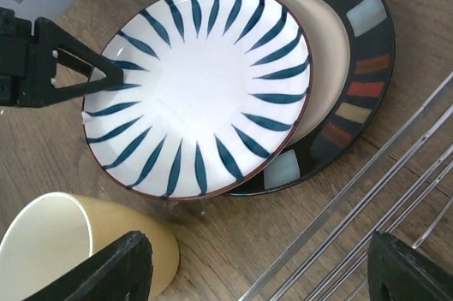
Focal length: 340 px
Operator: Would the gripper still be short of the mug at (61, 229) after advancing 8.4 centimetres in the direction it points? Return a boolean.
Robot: true
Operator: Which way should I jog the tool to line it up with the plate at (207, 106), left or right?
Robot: Left!
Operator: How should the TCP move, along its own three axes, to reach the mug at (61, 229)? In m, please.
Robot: The TCP reaches the mug at (61, 229) after a tool-frame translation of 0.139 metres to the left, 0.090 metres down and 0.109 metres forward.
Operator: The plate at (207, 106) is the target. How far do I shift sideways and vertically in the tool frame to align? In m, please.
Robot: It's 0.045 metres to the left and 0.033 metres down.
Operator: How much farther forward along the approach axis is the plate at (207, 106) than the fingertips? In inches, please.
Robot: About 8.0 inches along the axis.
